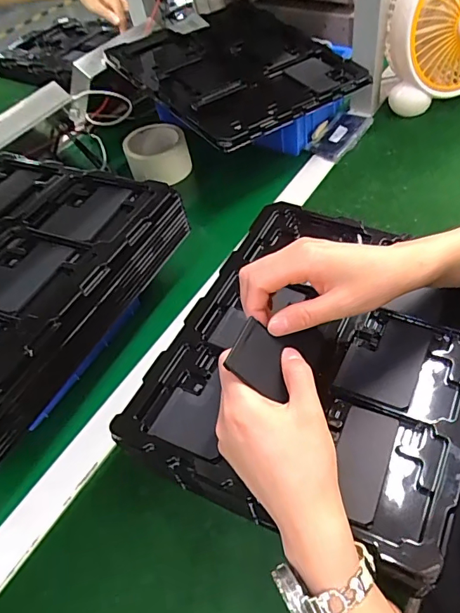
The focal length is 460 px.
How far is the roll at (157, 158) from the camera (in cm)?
72.5
